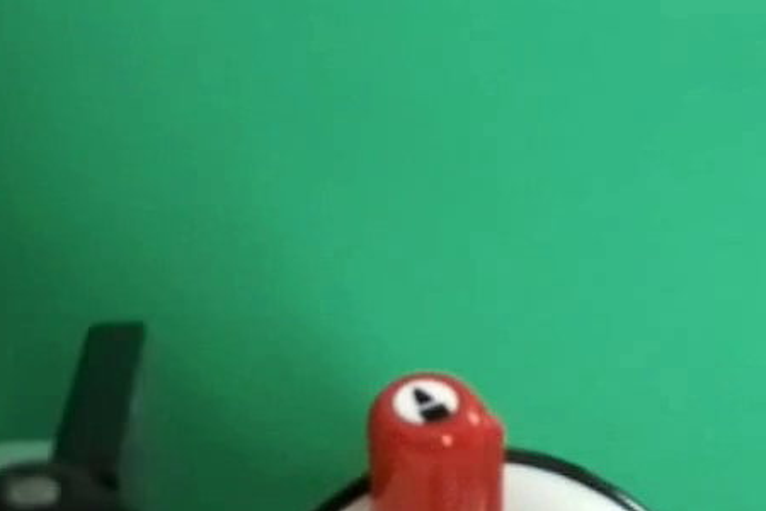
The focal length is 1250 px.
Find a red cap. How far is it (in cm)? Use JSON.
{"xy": [429, 428], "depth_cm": 16.6}
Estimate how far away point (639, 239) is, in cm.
32.9
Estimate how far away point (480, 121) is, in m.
0.32
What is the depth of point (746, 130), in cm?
35.5
